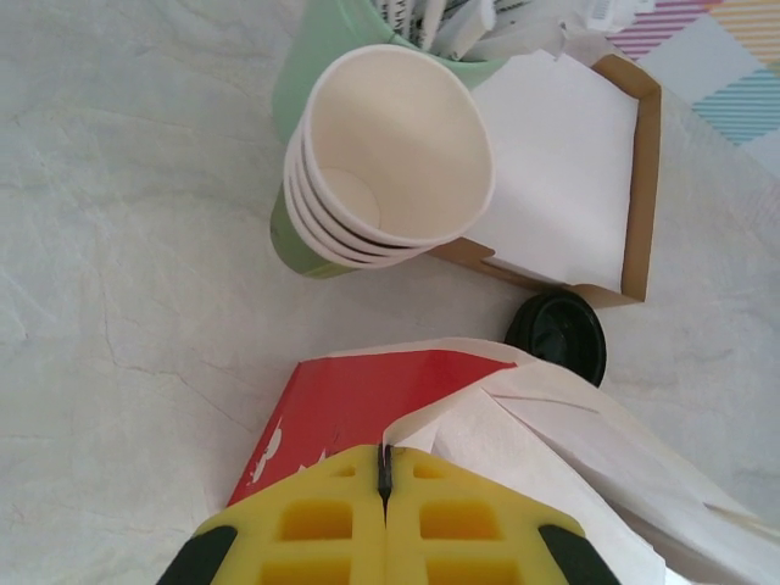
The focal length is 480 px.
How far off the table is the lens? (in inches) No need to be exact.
13 inches
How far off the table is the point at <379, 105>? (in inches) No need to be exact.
5 inches
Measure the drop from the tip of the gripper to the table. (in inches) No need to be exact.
9 inches
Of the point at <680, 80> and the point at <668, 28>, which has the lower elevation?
the point at <680, 80>
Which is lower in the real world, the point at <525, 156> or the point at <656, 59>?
the point at <656, 59>
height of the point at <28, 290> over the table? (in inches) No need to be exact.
0 inches
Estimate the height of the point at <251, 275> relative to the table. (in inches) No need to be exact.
0 inches
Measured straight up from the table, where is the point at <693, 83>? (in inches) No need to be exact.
1 inch
